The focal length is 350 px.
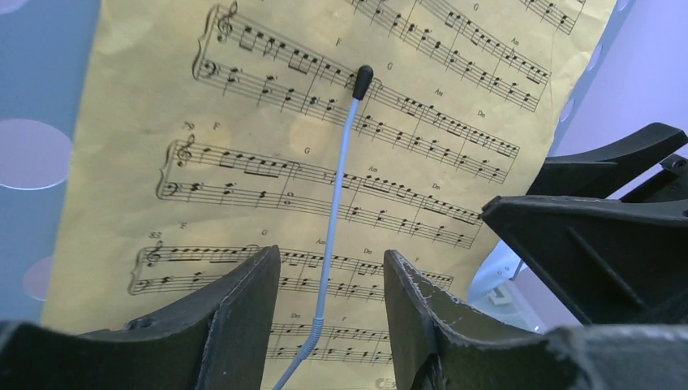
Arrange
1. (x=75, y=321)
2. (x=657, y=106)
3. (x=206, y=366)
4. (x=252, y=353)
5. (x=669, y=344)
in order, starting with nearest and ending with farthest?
1. (x=669, y=344)
2. (x=206, y=366)
3. (x=252, y=353)
4. (x=75, y=321)
5. (x=657, y=106)

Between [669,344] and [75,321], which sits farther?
[75,321]

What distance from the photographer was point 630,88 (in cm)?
65.8

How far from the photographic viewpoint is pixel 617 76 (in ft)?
2.208

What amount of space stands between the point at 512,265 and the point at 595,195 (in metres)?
0.147

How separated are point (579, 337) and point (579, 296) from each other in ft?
0.515

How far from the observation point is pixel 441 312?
0.081m

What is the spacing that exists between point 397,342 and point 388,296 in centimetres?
2.4

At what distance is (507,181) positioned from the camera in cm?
20.6

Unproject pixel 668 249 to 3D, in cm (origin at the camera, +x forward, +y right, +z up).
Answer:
(15.3, 14.1, -2.3)

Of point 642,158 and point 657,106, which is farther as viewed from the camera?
point 657,106

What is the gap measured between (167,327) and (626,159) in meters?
0.232

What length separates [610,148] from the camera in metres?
0.207

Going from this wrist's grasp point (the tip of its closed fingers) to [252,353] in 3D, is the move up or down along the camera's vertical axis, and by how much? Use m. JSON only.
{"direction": "down", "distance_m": 0.022}

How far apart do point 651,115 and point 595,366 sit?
2.699 ft

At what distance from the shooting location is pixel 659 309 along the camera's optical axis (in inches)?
6.05

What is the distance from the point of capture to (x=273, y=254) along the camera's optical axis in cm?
13.1

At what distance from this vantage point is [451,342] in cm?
5.5

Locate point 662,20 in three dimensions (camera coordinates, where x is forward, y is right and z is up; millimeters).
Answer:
(616, 557, 311)

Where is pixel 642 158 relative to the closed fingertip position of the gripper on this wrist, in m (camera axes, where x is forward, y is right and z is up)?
(0.044, 0.171, 0.045)

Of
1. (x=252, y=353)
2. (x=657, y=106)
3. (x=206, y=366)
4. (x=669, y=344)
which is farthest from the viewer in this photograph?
(x=657, y=106)

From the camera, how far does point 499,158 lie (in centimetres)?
20.1

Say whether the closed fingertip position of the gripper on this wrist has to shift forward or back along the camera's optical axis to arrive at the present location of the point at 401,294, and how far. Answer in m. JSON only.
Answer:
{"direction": "back", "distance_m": 0.050}

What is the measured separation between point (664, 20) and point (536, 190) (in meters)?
0.682

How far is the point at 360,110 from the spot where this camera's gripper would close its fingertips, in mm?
67

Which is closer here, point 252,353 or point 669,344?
point 669,344

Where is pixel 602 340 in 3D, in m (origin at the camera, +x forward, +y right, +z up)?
(0.032, 0.024, -0.013)
